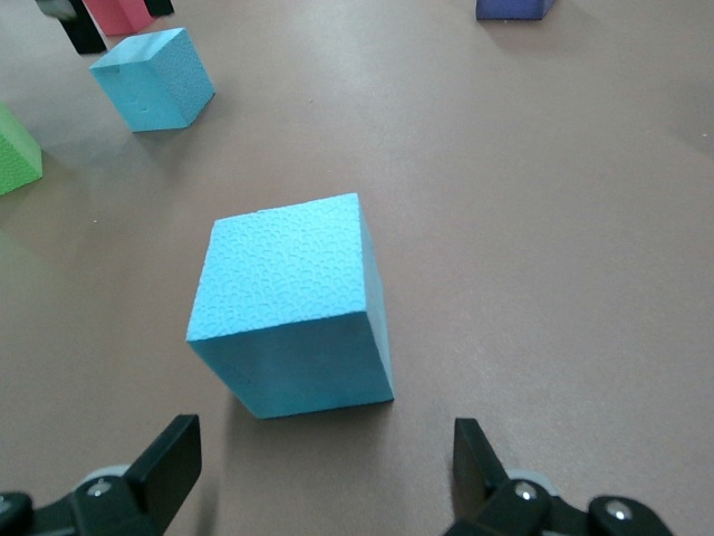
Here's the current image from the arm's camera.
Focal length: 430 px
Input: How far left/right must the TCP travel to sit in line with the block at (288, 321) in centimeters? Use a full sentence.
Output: The sideways correction needed to align the end effector with the block at (288, 321) is 1.2 cm to the left.
